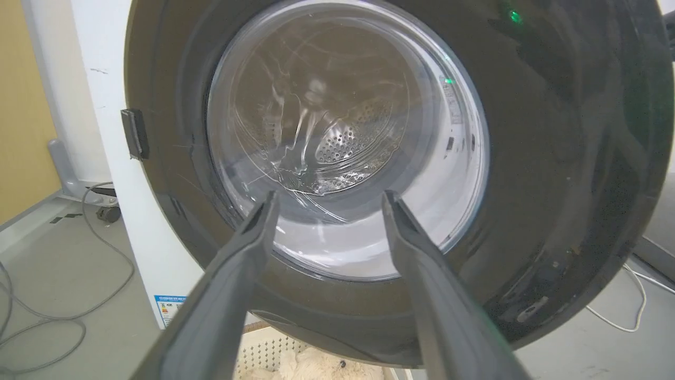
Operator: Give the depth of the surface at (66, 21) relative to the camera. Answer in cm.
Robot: 67.0 centimetres.
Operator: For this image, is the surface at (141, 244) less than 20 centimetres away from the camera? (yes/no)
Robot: No.
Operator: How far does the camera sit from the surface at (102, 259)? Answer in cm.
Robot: 71.4 centimetres.
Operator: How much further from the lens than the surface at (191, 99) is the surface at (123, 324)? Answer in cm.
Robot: 25.4 centimetres.
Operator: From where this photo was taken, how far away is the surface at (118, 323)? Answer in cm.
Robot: 56.3 centimetres.
